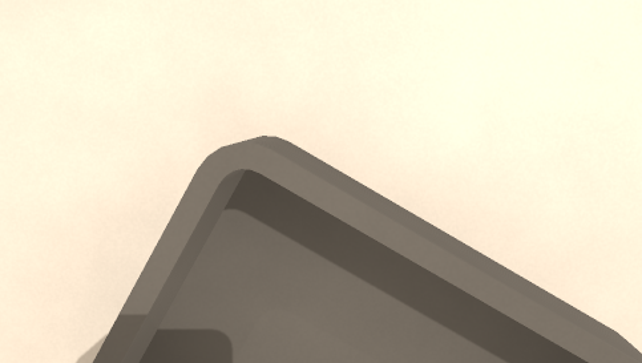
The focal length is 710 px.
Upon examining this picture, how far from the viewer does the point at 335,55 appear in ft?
0.571

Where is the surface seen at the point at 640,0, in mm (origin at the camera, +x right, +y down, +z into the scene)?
(75, -42, 169)

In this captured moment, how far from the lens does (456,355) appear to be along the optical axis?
17.7 cm

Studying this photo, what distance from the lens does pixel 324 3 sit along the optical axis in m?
0.173

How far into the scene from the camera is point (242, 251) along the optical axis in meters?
0.177

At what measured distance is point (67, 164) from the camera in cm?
18.1

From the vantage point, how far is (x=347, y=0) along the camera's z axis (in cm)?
17.3

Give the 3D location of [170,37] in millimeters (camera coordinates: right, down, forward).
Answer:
(-36, -34, 176)

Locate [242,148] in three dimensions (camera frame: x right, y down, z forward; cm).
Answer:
(-1.5, -0.6, 14.2)

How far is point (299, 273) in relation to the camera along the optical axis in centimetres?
17.7

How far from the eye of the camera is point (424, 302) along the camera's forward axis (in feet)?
0.577

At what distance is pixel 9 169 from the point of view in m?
0.182
